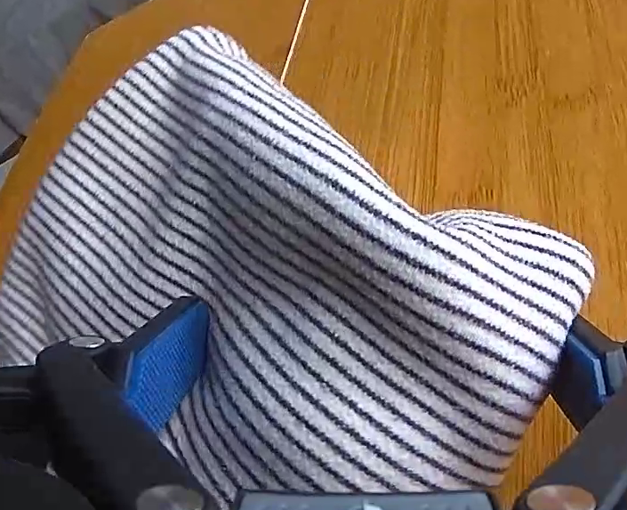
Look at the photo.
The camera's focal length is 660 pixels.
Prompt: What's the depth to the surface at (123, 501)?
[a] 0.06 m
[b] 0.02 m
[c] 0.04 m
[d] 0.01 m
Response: [a]

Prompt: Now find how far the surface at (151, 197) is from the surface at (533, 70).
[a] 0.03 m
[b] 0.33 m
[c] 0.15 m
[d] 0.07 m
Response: [c]

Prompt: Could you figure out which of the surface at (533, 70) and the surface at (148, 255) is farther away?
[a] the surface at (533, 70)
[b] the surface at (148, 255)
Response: [a]

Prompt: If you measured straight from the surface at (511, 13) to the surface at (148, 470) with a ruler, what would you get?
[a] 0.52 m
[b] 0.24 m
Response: [b]

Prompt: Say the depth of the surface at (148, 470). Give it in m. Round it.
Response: 0.07 m

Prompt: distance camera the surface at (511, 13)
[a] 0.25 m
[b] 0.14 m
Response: [a]

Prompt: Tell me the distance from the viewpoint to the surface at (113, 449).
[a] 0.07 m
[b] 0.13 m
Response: [a]

